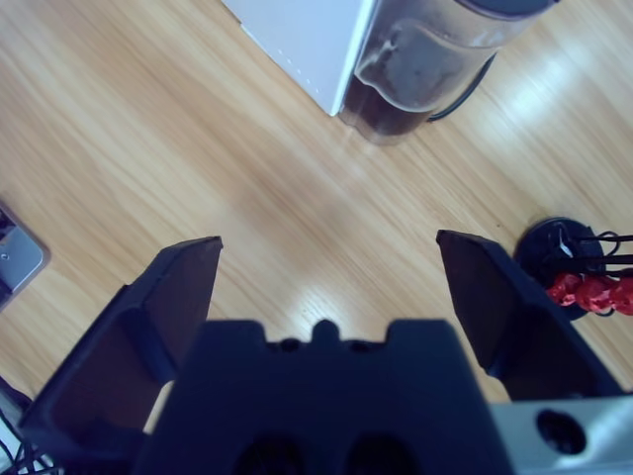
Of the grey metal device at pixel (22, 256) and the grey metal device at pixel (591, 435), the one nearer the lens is the grey metal device at pixel (591, 435).
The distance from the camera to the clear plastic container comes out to 17cm.
